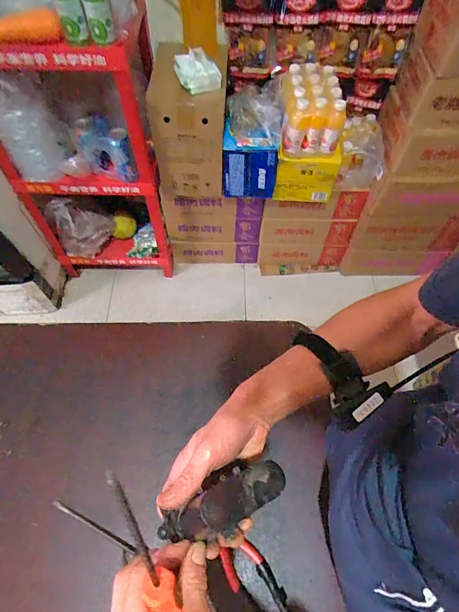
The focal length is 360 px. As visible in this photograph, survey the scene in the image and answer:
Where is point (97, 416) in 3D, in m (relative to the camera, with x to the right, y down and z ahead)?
(-0.224, 0.187, 0.613)

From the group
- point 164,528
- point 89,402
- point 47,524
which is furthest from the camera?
point 89,402

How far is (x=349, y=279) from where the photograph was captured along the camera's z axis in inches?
62.48

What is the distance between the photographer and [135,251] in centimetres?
145.1

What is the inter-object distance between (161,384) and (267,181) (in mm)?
777

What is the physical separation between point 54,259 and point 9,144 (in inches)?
20.01

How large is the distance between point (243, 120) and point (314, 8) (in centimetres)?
31.8

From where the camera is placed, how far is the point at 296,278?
156.7 cm

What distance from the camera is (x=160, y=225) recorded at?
1380 mm

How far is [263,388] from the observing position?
39.9cm

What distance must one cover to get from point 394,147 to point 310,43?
39.5 centimetres

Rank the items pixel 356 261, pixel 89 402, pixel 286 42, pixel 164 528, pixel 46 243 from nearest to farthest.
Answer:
pixel 164 528 < pixel 89 402 < pixel 286 42 < pixel 46 243 < pixel 356 261

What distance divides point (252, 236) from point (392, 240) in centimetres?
54.5

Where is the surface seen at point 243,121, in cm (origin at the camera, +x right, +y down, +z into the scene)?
(4.0, -52.4, 102.8)

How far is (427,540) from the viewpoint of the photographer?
32.1 centimetres

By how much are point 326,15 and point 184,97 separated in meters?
0.43

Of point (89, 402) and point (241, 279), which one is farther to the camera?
point (241, 279)

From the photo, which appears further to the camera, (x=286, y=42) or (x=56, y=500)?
(x=286, y=42)

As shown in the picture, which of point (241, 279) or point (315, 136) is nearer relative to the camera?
point (315, 136)

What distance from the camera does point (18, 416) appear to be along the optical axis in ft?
1.98

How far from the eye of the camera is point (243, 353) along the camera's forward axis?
0.67 meters

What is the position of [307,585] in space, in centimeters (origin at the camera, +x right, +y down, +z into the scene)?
(11.0, 39.2, 50.9)

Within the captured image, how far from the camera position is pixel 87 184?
1149mm
